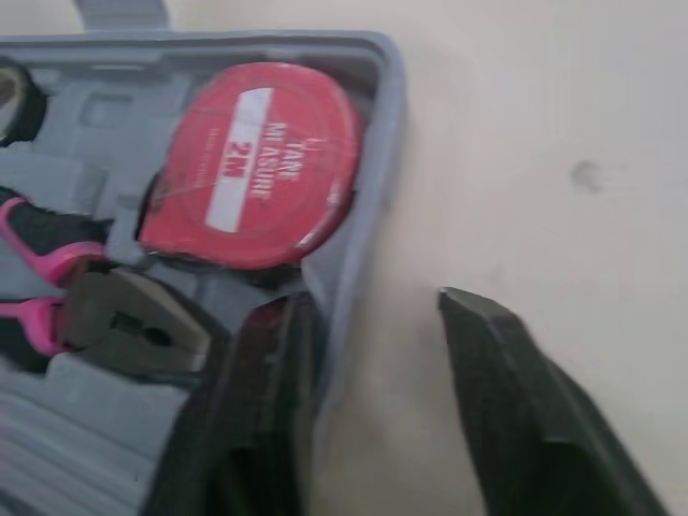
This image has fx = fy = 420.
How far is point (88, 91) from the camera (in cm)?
16.5
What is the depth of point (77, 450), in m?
0.115
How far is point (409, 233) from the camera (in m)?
0.117
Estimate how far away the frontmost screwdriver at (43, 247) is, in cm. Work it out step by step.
True size ≈ 2.0 cm
Endpoints: (35, 270), (56, 213)
Apparent size = √((56 - 35)² + (270 - 213)²) = 61 px
Depth = focal length × true size / apparent size = 420 × 2.0 / 61 = 13.8 cm
